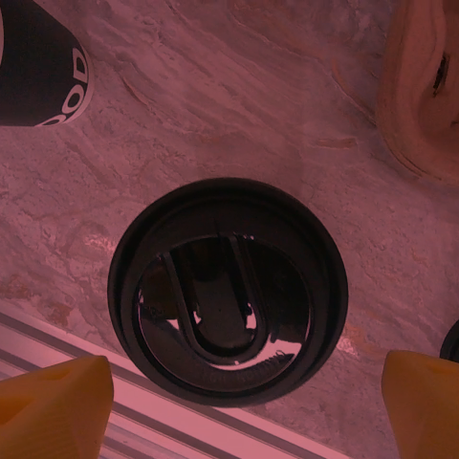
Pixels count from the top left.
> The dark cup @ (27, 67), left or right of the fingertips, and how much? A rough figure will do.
103 mm to the left
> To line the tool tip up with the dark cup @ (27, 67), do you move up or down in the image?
up
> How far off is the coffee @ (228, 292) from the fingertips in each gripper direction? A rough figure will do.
6 mm to the left / 2 mm up / 32 mm forward
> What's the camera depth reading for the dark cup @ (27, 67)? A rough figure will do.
175 mm
